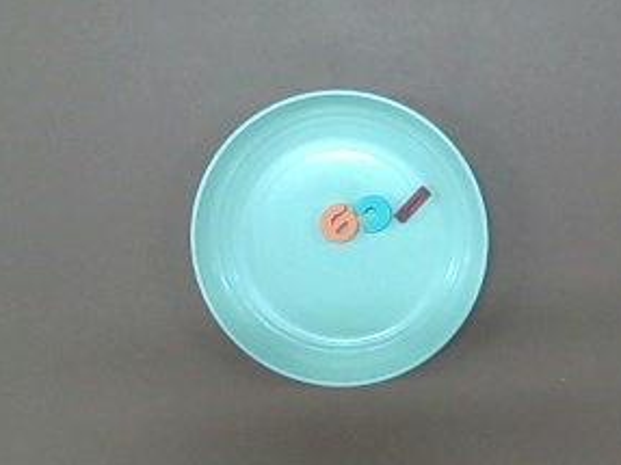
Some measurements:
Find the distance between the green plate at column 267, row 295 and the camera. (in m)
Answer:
approximately 0.581 m
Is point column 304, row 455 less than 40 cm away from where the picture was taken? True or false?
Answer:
false
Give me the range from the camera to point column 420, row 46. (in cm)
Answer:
approximately 56.2 cm
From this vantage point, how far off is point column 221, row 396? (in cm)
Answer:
approximately 60.1 cm
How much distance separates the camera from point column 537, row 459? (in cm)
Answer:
approximately 58.2 cm
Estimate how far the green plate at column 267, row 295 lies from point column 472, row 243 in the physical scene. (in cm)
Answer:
approximately 14.5 cm
